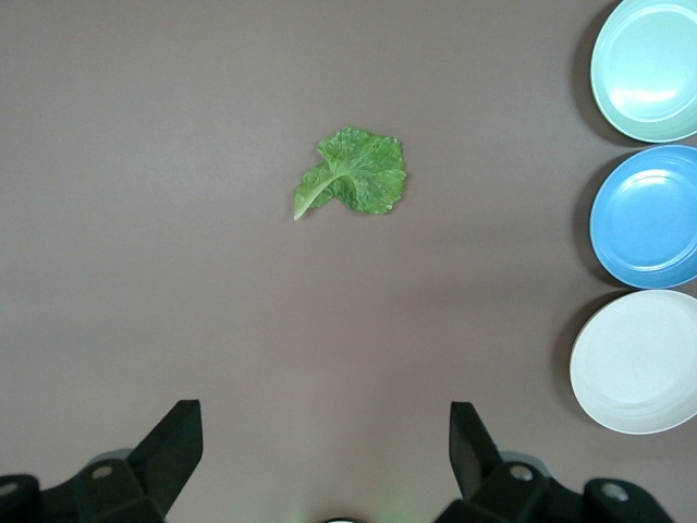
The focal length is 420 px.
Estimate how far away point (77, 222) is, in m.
0.60
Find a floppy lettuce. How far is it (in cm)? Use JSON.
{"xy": [362, 173], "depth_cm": 57.9}
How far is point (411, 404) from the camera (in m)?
0.65
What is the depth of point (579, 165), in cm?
58.4
